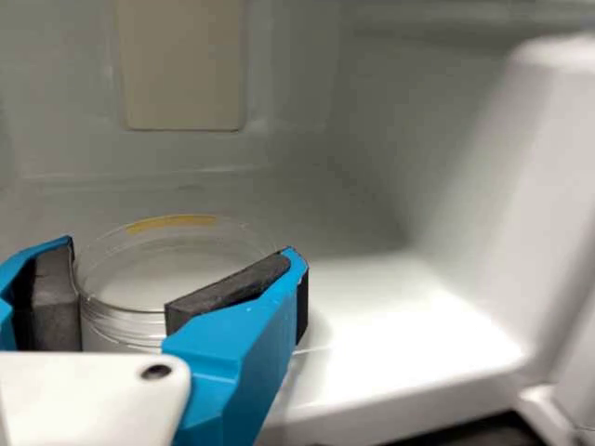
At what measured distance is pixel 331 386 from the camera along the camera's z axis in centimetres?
17.9

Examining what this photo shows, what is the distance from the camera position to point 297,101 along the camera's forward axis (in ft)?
1.26

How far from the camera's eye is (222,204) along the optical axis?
0.34 meters

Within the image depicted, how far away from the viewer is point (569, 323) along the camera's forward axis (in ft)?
0.62

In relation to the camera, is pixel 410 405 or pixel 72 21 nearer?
pixel 410 405

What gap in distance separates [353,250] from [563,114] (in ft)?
0.50

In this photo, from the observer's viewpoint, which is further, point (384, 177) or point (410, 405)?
point (384, 177)

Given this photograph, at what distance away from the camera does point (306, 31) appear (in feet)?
1.17

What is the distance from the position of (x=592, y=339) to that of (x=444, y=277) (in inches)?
3.37

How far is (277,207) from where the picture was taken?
34.2cm

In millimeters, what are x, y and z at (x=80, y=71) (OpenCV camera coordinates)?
(-166, -116, 327)

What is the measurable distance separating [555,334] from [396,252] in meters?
0.11

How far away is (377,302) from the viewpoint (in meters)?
0.24

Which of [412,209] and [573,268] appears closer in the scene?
[573,268]

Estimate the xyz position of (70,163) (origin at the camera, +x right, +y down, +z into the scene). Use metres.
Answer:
(-0.187, -0.047, 0.352)

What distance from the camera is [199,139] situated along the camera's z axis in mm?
379

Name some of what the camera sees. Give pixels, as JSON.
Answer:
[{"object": "clear petri dish", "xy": [139, 279]}]

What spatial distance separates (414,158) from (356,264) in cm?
8.2
